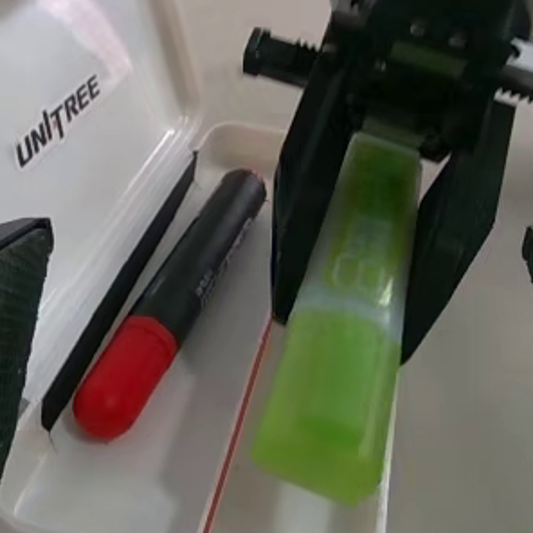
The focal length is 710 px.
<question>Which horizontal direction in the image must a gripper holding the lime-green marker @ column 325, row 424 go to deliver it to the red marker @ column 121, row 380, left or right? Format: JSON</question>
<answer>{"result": "left"}</answer>
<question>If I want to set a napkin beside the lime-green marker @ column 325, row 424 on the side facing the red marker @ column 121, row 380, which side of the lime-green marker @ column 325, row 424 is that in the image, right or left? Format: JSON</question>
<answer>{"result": "left"}</answer>
